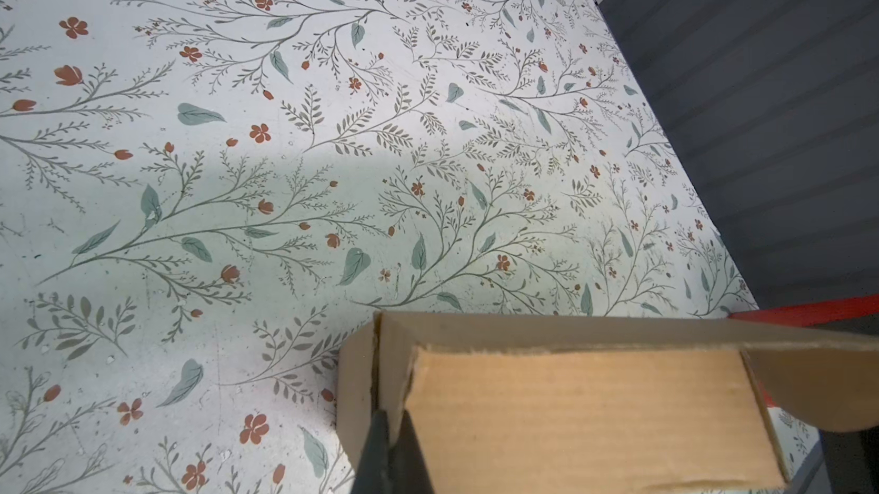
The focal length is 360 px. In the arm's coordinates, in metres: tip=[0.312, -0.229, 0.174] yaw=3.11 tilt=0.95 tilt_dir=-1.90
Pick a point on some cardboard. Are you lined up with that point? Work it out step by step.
Cardboard: at (671, 411)
Spot straight below the gripper: (292, 414)
Gap right in the picture ≈ 0.107 m
Gap up in the picture ≈ 0.002 m
Picture right, in the arm's axes = (cos(yaw), sin(yaw)) = (cos(3.11), sin(3.11)) = (-1.000, 0.032)
Picture up, in the arm's axes = (-sin(yaw), cos(yaw)) = (-0.032, -1.000)
Move = gap right · picture right + gap up · picture up = 0.107 · (-1.000, 0.032) + 0.002 · (-0.032, -1.000) = (-0.107, 0.001) m
Target = tip + move = (0.312, -0.229) + (-0.107, 0.001) = (0.205, -0.228) m
Length of the move = √((-0.107)² + 0.001²) = 0.107 m
Lined up (within 0.02 m)? 0.107 ≥ 0.02, so no
